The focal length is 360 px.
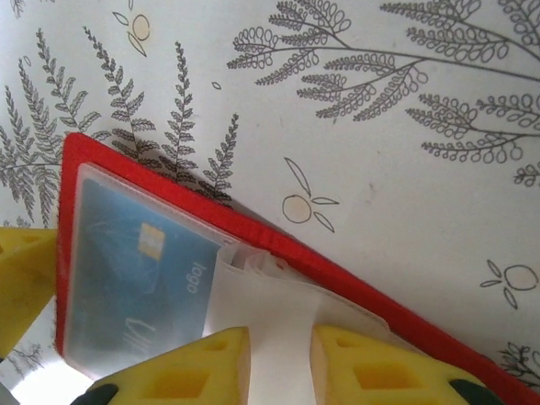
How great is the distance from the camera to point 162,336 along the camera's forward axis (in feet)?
0.399

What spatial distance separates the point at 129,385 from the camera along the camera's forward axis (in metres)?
0.063

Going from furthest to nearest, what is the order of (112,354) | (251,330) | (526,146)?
1. (112,354)
2. (251,330)
3. (526,146)

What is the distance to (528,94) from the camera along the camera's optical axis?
6.4 cm

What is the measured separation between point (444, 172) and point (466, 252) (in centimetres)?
1.8

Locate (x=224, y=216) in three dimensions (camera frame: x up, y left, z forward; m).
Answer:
(-0.004, 0.013, 0.102)

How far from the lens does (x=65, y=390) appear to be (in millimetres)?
199

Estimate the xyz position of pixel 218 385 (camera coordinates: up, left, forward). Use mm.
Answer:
(-32, 9, 63)

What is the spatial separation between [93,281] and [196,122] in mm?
69

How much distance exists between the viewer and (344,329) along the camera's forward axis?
0.088 m

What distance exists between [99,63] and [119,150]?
30 millimetres

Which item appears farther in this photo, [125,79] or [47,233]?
[47,233]

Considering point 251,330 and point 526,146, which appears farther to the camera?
point 251,330

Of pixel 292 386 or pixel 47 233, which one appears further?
pixel 47 233

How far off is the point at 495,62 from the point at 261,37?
0.053 meters

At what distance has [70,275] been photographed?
13.1 cm

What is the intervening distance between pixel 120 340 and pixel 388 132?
11.6 centimetres

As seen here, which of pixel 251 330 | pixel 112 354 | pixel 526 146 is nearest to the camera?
pixel 526 146

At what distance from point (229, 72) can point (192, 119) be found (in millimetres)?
19

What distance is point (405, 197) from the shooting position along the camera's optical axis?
0.263 ft

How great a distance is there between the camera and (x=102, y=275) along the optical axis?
0.409ft

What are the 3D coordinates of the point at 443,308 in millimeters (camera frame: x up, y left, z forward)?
(-24, -40, 81)

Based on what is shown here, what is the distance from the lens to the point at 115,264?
0.120 metres
